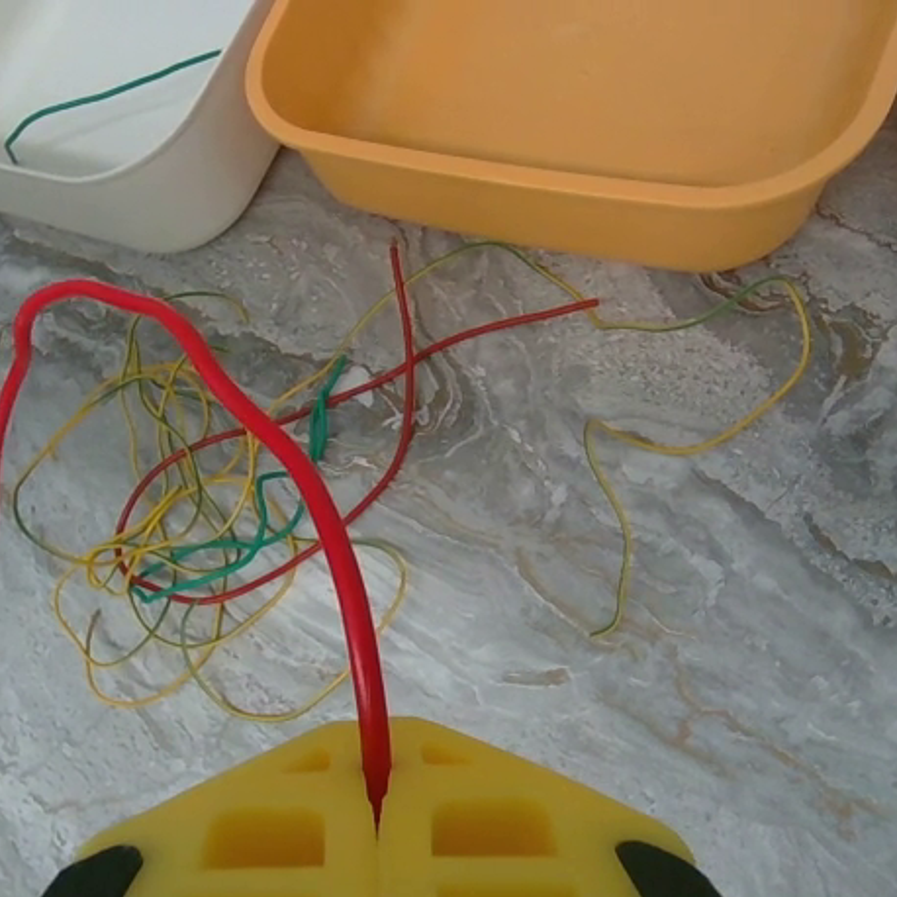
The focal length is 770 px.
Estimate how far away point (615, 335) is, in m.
0.317
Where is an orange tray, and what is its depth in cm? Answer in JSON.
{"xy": [649, 132], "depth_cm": 33.7}
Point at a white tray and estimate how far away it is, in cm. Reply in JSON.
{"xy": [153, 167], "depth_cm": 33.1}
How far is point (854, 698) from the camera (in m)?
0.251
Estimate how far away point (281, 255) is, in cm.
38.4
